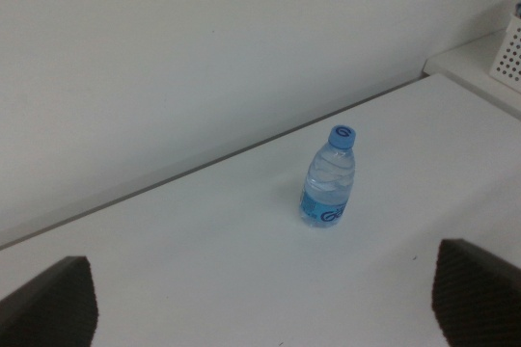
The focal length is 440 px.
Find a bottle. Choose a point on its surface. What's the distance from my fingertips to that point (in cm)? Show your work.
Where the fingertips would meet: at (263, 280), depth ~ 11.9 cm
Bottle: at (328, 183), depth ~ 57.4 cm
Ahead = object depth - fingertip depth = 57.4 - 11.9 = 45.5 cm
Right of the fingertips ~ 9.9 cm
Down from the fingertips ~ -1.8 cm
Total distance = sqrt(ahead**2 + right**2 + down**2) = sqrt(45.5**2 + 9.9**2 + (-1.8)**2) = 46.6 cm
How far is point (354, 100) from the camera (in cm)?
92.5
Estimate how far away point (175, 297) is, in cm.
54.6
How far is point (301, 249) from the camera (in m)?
0.611
